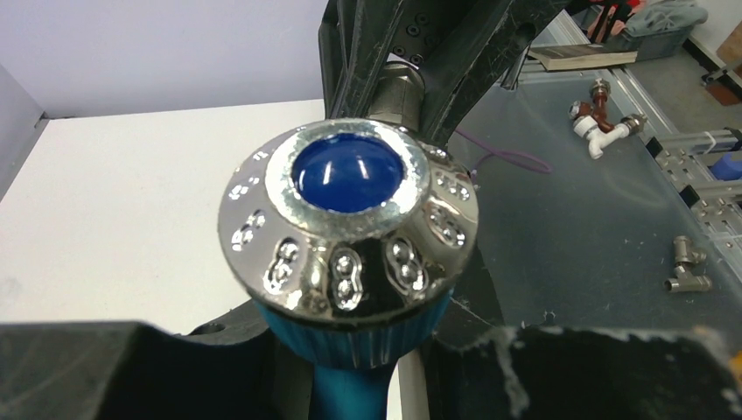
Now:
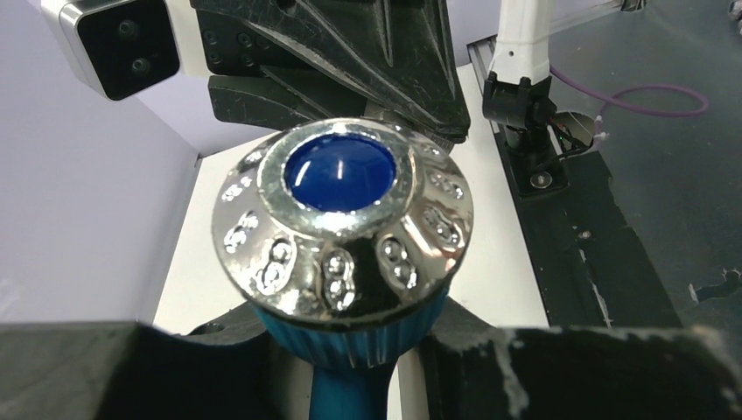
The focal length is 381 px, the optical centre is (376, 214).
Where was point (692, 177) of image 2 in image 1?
[533, 234]
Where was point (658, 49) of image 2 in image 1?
[522, 126]
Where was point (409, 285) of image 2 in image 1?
moved
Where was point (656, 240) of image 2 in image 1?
[504, 282]
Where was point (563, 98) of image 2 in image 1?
[449, 148]
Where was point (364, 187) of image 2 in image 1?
moved
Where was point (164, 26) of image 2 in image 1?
moved
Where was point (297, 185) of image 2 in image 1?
moved
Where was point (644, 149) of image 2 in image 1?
[504, 205]
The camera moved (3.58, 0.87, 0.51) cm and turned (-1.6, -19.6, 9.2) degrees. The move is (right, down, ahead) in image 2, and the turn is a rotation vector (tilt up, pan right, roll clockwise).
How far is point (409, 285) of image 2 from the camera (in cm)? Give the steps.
Same point in image 1: it moved, so can't triangulate
Depth by eye ≈ 5.5 cm
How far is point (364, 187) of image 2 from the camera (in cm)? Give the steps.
Same point in image 1: it moved, so can't triangulate
Depth by eye ≈ 6.0 cm
